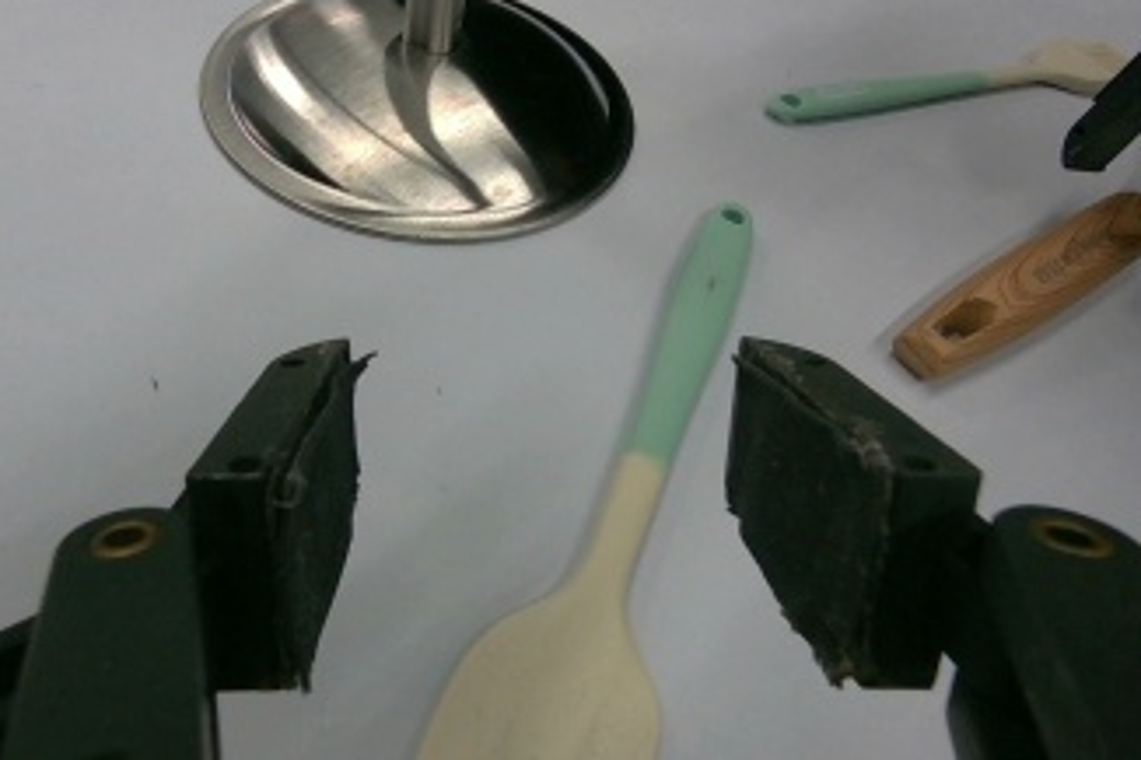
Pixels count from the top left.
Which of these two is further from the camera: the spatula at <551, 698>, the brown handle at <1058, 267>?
The brown handle is further away.
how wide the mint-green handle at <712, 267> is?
roughly 0.7 inches
